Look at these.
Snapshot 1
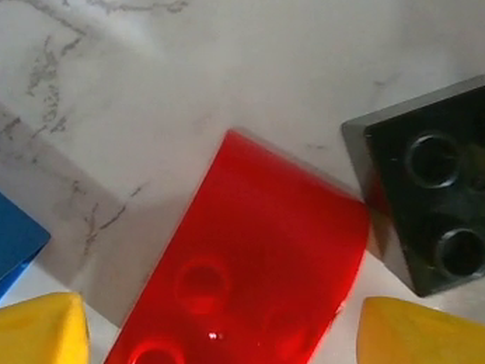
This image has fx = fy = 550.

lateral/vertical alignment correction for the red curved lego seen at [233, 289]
Before approaching the red curved lego seen at [233, 289], the arm must first move 0.2 cm right and 0.8 cm up.
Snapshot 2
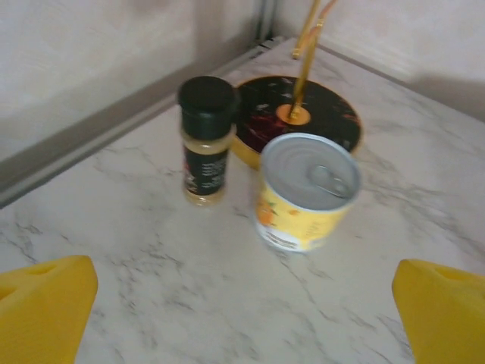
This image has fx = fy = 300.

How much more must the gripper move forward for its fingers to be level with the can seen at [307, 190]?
Along the tool axis, the can seen at [307, 190] sits beyond the tool tip by 10.9 cm.
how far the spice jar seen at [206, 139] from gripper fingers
Measured at the fingertips, my distance to the spice jar seen at [206, 139] is 12.3 cm.
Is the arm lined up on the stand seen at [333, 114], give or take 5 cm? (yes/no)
no
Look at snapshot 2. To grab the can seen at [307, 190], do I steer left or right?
In the photo, the can seen at [307, 190] is found to the right of the gripper.
